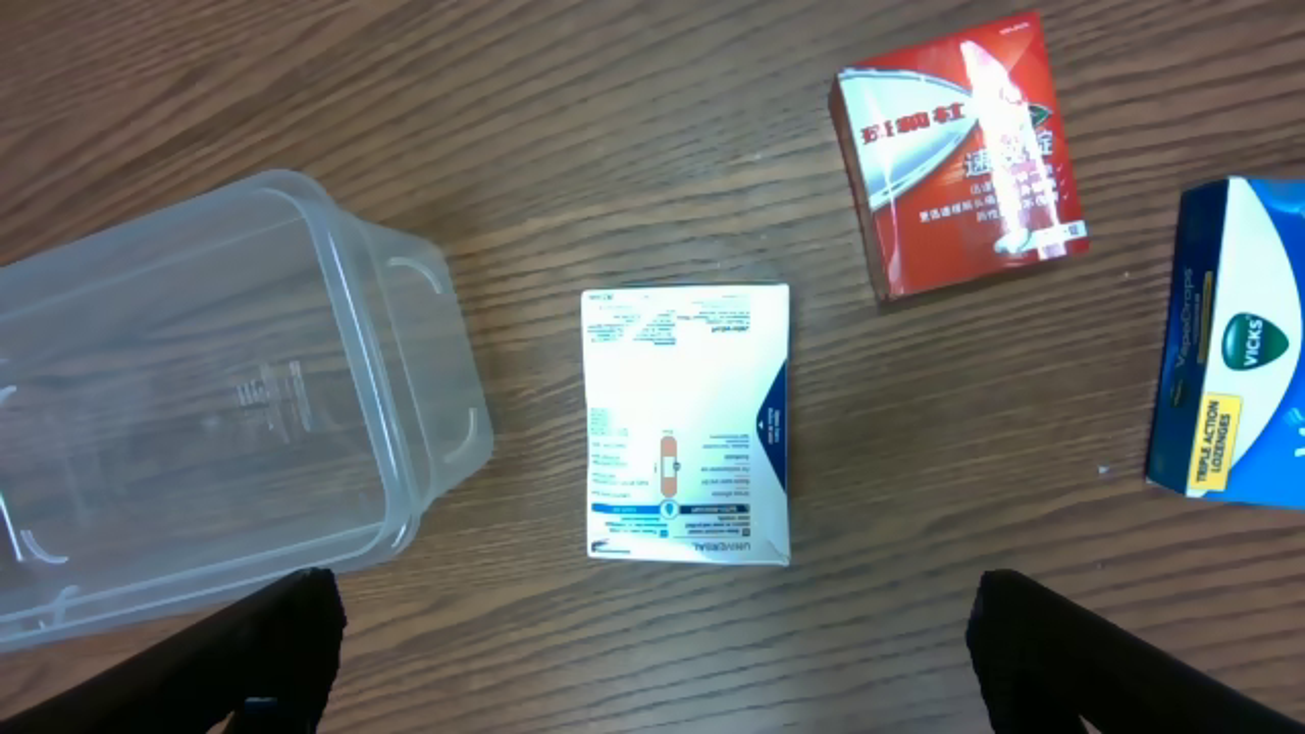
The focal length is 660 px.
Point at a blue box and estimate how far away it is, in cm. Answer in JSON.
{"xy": [1234, 335], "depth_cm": 22.7}
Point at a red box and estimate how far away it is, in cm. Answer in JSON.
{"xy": [959, 151], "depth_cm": 23.7}
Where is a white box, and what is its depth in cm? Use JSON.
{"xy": [686, 425], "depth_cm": 25.7}
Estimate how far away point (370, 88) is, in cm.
30.9
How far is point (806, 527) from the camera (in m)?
0.287
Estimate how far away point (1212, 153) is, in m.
0.249
